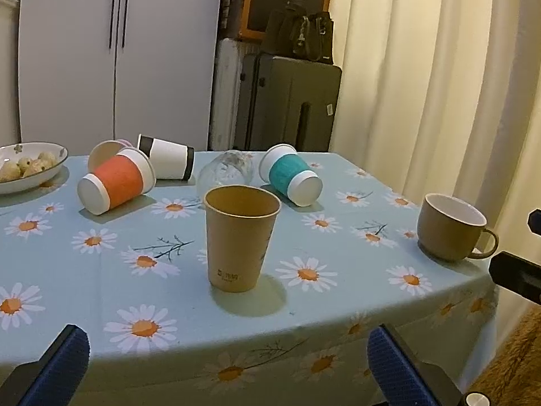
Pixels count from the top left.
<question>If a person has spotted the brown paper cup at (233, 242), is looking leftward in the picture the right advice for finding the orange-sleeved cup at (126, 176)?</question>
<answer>yes</answer>
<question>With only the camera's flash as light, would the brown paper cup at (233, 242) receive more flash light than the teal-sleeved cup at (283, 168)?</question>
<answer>yes</answer>
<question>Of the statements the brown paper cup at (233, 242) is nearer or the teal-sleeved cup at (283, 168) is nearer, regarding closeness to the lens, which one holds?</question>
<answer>the brown paper cup is nearer</answer>
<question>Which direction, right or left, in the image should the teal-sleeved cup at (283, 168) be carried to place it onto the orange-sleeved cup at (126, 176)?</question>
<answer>left</answer>
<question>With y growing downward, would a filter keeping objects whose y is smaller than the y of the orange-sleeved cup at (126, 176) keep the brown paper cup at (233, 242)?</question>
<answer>no</answer>
